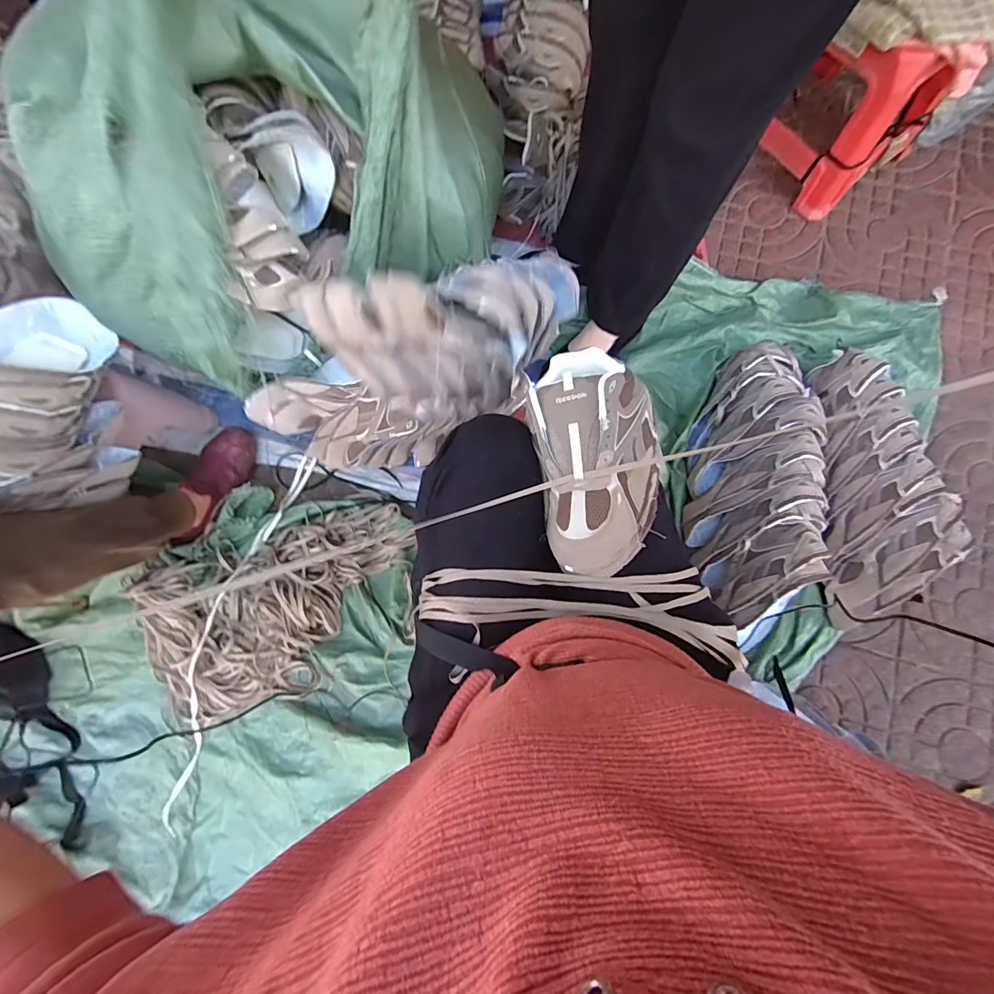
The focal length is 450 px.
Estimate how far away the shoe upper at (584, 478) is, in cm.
51.0
